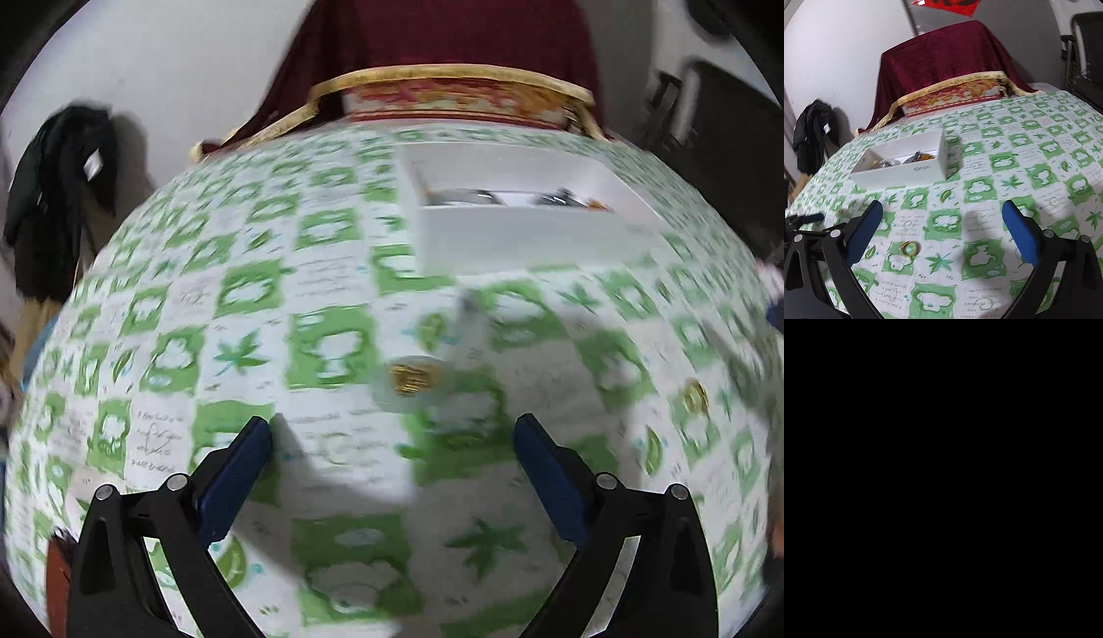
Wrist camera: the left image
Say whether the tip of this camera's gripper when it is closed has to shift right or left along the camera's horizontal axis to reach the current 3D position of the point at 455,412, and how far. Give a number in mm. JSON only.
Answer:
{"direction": "right", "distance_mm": 25}

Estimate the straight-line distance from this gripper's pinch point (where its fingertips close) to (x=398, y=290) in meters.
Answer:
0.063

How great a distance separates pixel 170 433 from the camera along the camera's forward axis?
10.9cm

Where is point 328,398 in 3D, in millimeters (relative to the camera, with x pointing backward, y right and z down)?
(-121, -27, 27)

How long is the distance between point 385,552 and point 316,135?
448 millimetres

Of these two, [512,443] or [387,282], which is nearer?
[512,443]

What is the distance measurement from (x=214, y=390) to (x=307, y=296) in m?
0.068

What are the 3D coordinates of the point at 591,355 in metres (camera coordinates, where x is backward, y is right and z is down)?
(-0.130, 0.101, 0.011)

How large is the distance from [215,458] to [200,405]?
55mm

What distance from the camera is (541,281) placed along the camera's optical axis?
162 mm

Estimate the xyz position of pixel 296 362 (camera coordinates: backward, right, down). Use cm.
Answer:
(-13.1, -4.3, 1.3)

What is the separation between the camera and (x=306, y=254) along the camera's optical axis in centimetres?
17.7

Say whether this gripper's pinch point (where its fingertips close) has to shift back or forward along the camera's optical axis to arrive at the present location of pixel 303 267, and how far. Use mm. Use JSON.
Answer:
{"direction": "forward", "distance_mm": 39}

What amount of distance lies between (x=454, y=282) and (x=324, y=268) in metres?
0.074

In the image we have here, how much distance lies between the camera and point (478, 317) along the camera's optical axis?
0.147m

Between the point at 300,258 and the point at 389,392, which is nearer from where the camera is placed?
the point at 389,392

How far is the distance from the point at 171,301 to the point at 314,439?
0.465ft

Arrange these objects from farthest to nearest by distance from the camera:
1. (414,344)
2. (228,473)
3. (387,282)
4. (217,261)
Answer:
(217,261) → (387,282) → (414,344) → (228,473)

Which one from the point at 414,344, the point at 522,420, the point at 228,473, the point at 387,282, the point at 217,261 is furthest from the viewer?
the point at 217,261

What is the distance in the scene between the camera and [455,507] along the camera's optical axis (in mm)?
94

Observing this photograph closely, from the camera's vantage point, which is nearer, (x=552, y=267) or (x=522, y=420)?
(x=522, y=420)

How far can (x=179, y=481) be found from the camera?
0.061 meters

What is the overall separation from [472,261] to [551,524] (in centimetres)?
13.5

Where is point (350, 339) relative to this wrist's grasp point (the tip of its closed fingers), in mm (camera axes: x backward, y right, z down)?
(-8, -19, -32)

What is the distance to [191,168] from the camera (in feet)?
1.143

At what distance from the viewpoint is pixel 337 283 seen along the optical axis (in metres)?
0.161

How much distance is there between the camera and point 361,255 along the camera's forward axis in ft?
0.571
